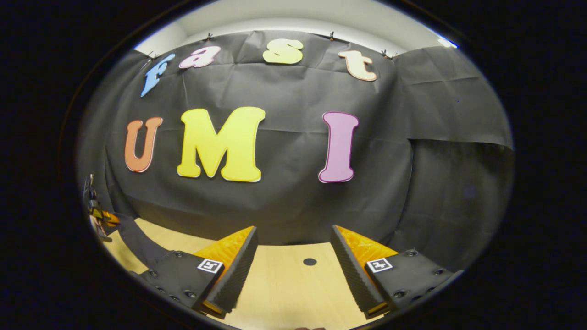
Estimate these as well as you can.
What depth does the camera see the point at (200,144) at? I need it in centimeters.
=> 46.7
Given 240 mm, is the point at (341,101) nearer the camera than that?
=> No.
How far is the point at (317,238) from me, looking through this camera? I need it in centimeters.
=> 63.3
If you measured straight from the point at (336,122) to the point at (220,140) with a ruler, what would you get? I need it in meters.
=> 0.431
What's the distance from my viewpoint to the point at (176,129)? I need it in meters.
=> 0.436
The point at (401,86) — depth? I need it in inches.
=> 21.1
